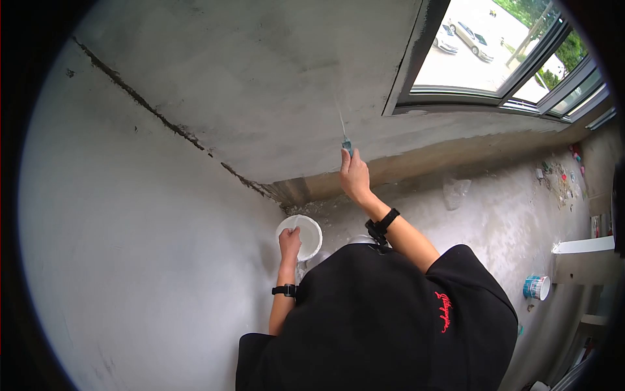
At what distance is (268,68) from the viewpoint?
0.31 m

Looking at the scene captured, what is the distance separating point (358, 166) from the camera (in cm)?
47.6

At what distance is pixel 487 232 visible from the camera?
1.51 metres

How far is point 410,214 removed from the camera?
1.40 metres

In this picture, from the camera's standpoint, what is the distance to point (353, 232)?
1.62 metres

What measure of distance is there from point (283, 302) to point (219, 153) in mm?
480

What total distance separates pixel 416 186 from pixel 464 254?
1410 millimetres

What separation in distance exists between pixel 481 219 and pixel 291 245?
1908 millimetres

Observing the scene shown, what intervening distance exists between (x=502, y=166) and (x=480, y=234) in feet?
2.96

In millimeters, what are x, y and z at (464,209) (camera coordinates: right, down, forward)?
(1337, 25, 1555)

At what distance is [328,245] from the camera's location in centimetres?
154.1

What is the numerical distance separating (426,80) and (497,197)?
1807 mm

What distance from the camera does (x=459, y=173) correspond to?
5.004 ft

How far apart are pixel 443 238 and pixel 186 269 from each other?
175.4cm

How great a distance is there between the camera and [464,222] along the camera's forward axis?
1.54 m

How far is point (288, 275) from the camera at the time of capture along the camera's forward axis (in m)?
0.52

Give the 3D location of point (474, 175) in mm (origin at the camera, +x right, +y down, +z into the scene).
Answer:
(1561, -324, 1618)

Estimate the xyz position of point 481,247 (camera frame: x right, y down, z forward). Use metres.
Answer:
(1.561, 0.400, 1.489)
